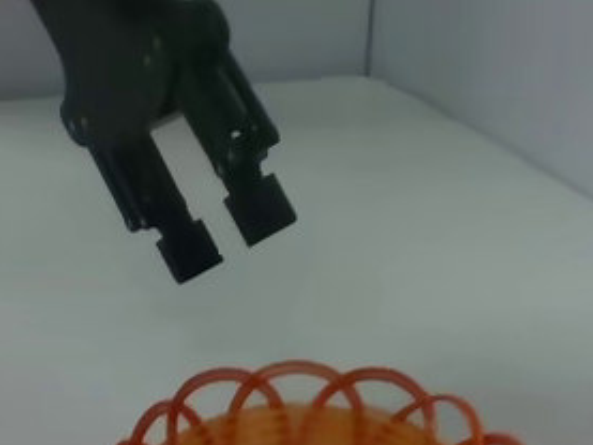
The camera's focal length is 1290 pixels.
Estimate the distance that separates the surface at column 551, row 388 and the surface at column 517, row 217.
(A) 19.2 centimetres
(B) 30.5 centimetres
(A)
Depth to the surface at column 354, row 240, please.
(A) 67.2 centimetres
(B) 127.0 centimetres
(A)
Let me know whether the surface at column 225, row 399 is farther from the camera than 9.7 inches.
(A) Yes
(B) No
(A)
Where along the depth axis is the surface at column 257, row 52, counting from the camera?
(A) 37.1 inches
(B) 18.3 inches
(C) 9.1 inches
(A)
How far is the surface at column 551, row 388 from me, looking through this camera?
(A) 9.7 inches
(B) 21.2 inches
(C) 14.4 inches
(B)
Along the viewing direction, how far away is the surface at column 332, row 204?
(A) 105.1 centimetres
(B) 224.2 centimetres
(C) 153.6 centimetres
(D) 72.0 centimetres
(D)
